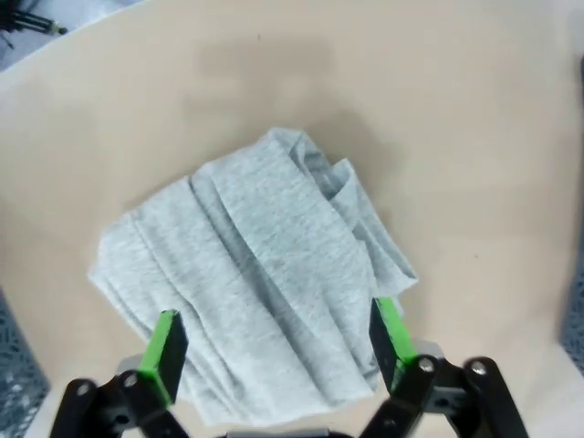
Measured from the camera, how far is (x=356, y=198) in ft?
0.55

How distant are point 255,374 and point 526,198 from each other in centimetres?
22.0

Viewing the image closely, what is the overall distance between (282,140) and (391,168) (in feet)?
0.26

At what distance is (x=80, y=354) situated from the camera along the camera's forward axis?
0.843 ft

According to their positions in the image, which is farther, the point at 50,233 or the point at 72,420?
the point at 50,233

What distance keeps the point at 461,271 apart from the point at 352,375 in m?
0.11

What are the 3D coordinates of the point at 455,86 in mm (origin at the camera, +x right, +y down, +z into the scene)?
(103, -89, 178)

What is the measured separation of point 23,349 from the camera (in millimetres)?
254

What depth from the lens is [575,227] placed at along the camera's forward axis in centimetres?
20.3

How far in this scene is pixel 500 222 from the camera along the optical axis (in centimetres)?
20.5

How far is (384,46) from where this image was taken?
173mm

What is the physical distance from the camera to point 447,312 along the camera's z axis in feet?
0.75

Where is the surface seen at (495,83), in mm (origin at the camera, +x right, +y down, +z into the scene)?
(134, -95, 175)

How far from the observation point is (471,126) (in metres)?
0.19

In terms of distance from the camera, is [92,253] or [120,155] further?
[92,253]

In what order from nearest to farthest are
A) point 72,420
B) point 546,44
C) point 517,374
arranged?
1. point 72,420
2. point 546,44
3. point 517,374

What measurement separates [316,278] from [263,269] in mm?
27

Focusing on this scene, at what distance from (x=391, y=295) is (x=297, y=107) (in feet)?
0.42

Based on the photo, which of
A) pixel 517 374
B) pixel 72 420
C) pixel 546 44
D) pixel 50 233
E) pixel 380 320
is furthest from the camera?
pixel 517 374

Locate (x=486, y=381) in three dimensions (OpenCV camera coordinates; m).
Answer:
(0.058, 0.046, 0.080)

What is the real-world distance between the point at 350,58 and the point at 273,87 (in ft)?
0.16

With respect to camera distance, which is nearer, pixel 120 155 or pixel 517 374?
pixel 120 155

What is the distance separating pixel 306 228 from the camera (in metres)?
0.16
